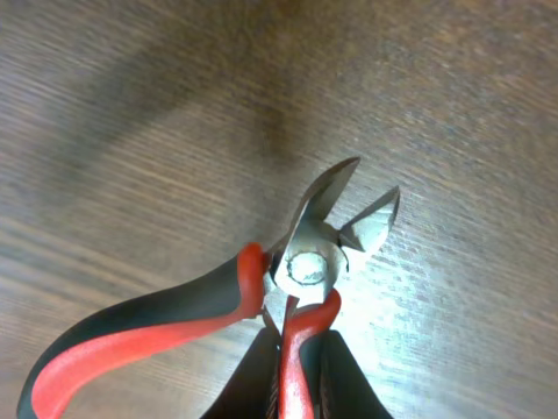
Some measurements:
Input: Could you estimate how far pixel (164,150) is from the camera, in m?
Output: 0.122
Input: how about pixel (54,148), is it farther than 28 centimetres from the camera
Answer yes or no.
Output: No
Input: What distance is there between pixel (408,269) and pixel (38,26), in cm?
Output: 13.9
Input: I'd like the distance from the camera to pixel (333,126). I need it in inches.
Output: 4.5
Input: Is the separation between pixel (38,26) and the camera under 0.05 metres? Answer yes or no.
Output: No
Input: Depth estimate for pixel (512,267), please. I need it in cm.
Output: 13.4
